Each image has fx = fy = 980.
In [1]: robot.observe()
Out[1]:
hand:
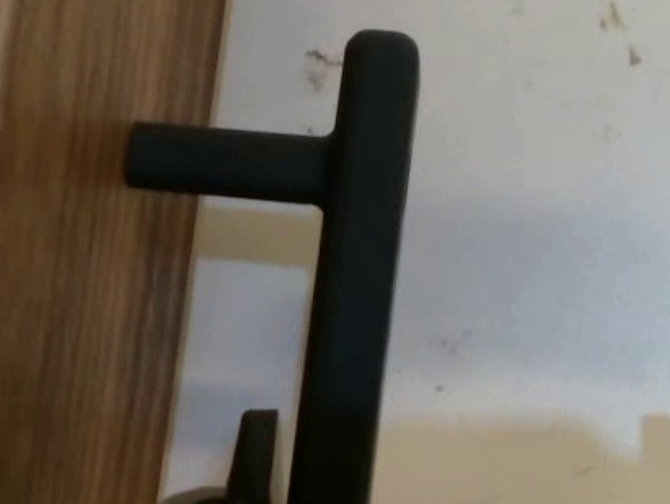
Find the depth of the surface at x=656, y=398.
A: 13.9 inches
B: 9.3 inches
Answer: B
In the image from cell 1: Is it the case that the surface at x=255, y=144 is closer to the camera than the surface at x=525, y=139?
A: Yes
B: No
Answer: A
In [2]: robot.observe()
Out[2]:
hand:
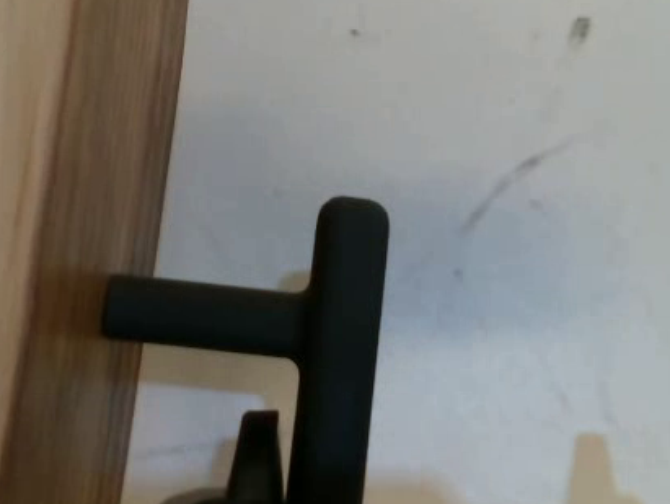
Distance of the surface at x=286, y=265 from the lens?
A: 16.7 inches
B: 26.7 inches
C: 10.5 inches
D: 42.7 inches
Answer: C
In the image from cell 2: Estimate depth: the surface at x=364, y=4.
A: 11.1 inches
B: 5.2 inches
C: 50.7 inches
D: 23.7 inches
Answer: A
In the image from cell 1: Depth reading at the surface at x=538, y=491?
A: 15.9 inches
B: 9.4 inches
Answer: B
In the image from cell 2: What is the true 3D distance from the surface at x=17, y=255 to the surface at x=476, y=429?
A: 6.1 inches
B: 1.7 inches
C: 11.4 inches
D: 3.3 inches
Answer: A
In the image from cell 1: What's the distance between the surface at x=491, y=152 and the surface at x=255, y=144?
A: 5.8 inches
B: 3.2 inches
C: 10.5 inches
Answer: B
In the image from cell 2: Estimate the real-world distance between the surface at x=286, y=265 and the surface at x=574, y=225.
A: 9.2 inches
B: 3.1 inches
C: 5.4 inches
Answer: B
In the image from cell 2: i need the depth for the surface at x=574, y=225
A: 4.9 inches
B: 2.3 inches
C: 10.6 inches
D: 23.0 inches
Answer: C
